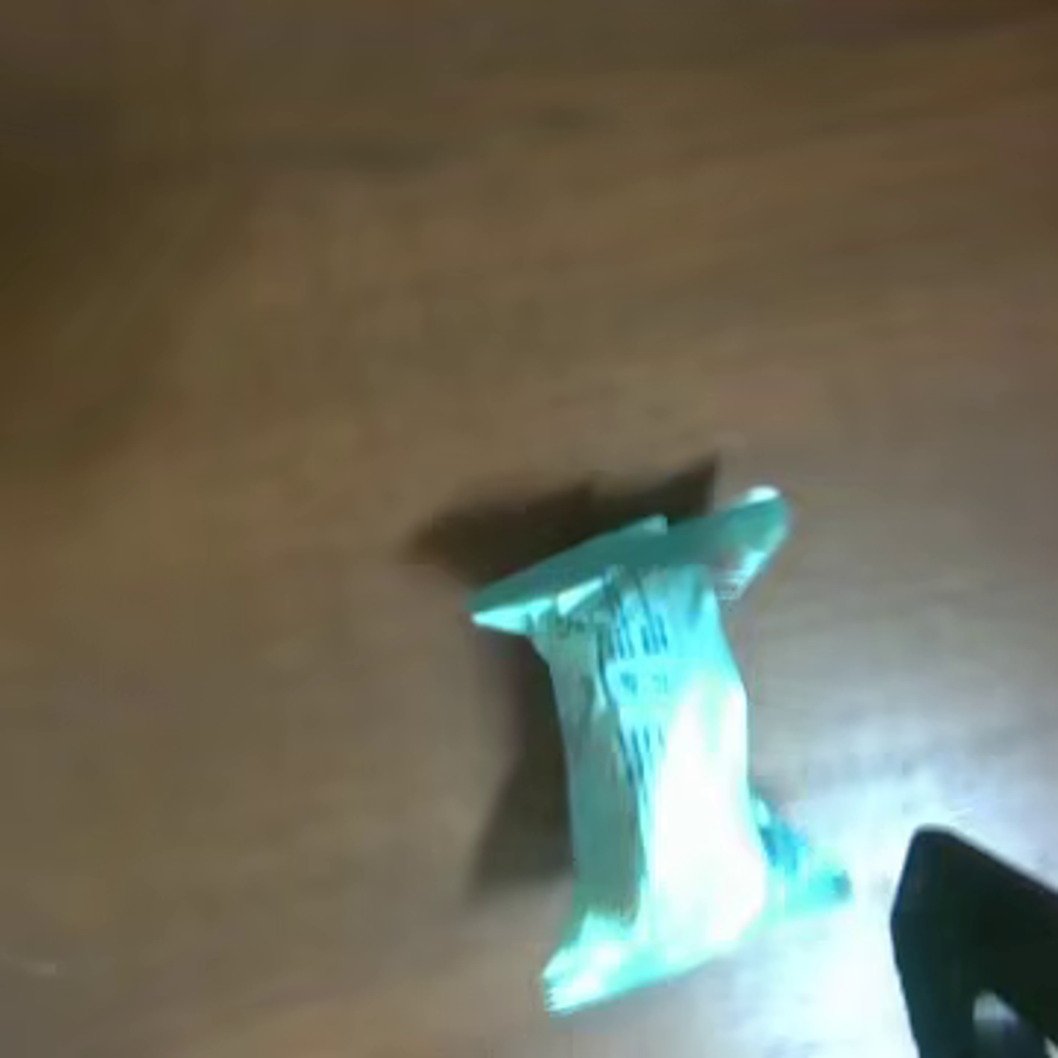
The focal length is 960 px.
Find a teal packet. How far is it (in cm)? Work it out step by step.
Pixel: (697, 865)
Endpoints: (623, 530), (706, 960)
Size in pixels = sqrt((706 - 623)^2 + (960 - 530)^2) = 438 px
Real size: about 10.6 cm
Distance = focal length * real size / size in pixels = 960 * 10.6 / 438 = 23.2 cm
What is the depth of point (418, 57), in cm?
26.3
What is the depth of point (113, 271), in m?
0.261
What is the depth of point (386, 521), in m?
0.264
